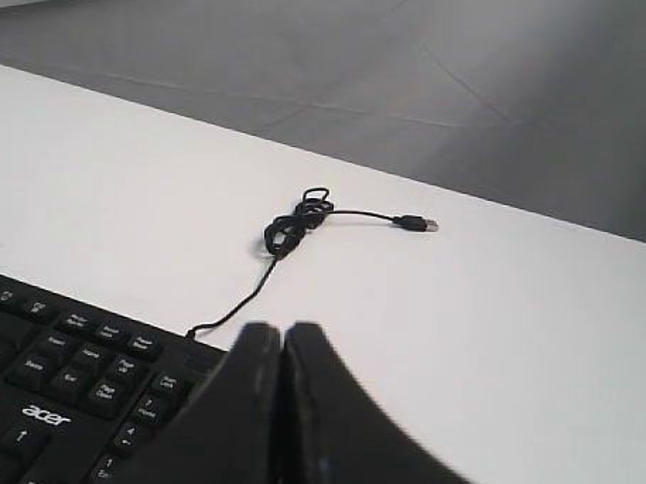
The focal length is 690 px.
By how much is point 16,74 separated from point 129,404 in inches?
19.70

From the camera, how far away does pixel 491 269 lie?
1.862ft

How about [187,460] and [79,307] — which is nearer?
[187,460]

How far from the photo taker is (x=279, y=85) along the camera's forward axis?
1088 millimetres

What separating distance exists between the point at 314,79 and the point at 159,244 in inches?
25.42

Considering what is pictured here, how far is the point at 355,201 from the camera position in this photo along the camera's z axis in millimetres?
619

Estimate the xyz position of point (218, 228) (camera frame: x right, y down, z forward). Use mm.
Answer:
(-80, -10, 528)

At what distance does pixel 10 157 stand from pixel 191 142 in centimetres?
16.6

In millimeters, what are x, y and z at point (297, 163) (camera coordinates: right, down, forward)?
(-24, -75, 662)

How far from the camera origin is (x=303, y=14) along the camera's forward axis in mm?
1021

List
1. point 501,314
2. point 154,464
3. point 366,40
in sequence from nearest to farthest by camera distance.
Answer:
point 154,464 < point 501,314 < point 366,40

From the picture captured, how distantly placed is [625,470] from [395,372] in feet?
0.440

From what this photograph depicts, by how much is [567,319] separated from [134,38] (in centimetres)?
80.9

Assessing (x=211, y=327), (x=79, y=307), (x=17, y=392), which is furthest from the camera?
(x=211, y=327)

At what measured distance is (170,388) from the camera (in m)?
0.342

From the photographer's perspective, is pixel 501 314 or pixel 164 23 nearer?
pixel 501 314

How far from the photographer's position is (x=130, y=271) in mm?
457

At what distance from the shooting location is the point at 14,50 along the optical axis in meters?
1.109

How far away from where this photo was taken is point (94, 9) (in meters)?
1.047

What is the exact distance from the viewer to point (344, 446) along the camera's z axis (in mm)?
78

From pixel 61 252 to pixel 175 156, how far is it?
0.607 feet

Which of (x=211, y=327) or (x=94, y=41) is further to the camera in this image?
(x=94, y=41)

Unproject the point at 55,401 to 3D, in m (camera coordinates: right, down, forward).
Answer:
(-0.126, 0.075, 0.325)
